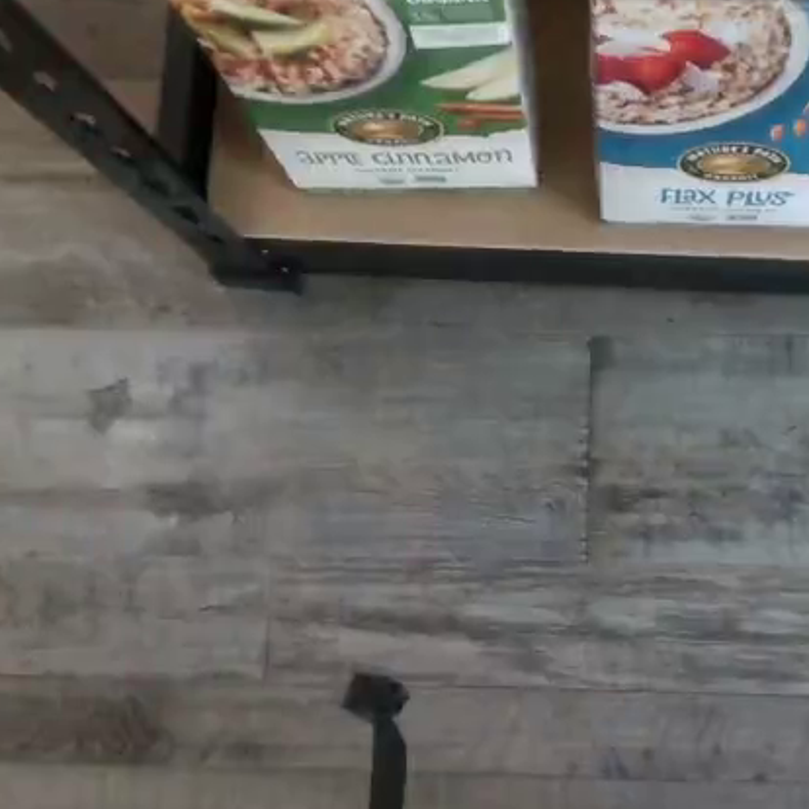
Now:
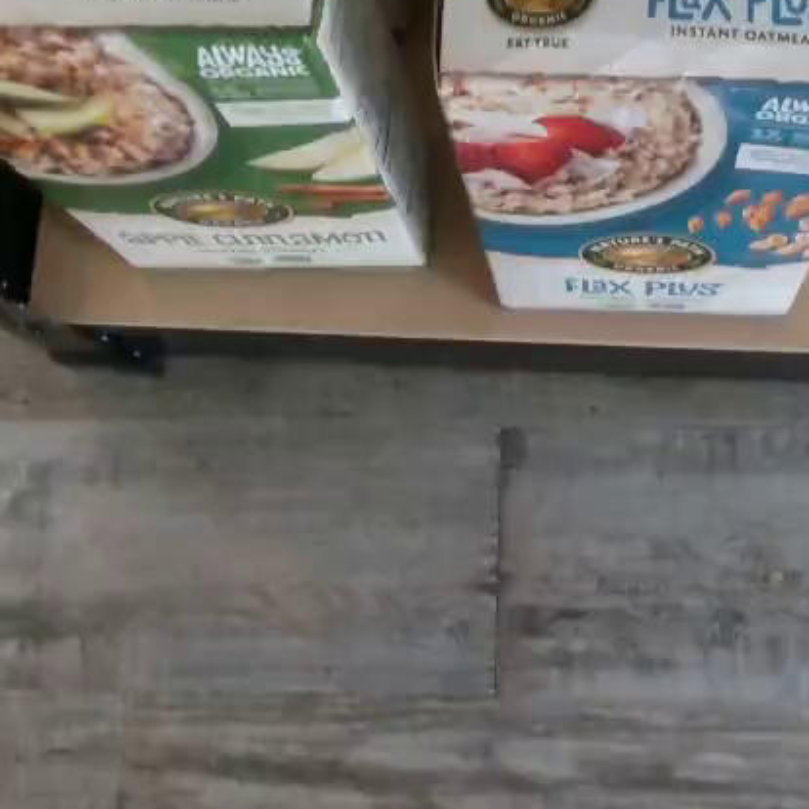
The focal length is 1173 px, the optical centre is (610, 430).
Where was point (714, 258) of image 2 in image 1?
[788, 167]
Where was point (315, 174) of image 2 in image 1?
[470, 94]
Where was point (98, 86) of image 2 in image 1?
[323, 11]
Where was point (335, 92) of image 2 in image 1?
[503, 17]
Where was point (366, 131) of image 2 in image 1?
[517, 55]
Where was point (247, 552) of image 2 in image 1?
[374, 440]
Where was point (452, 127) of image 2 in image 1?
[597, 41]
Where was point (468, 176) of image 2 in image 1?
[599, 88]
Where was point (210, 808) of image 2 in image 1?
[343, 654]
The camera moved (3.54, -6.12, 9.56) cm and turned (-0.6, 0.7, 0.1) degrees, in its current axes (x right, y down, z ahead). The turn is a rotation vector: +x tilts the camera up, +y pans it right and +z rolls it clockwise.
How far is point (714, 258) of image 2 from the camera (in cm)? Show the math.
In image 1: (788, 167)
Lens distortion: small
Corrected for the turn = (788, 167) rotated by (0.6, -0.7, -0.1) degrees = (773, 154)
Shift in y = 154 - 258 = -104 px
Pixels from centre = 154 - 430 = -276 px
Depth = (focal length * move down - pixels from centre * move ahead) / shift = (1173 * (-6.12) - (-276) * 9.56) / (-104) = (-7178.76 - (-2638.56)) / (-104) = -4540.2 / (-104) = 43.7 cm
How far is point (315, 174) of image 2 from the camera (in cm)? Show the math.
In image 1: (470, 94)
Lens distortion: small
Corrected for the turn = (470, 94) rotated by (0.6, -0.7, -0.1) degrees = (454, 80)
Shift in x = 454 - 315 = 139 px
Pixels from centre = 454 - 610 = -156 px
Depth = (focal length * move right - pixels from centre * move ahead) / shift = (1173 * 3.54 - (-156) * 9.56) / 139 = (4152.42 - (-1491.36)) / 139 = 5643.78 / 139 = 40.6 cm
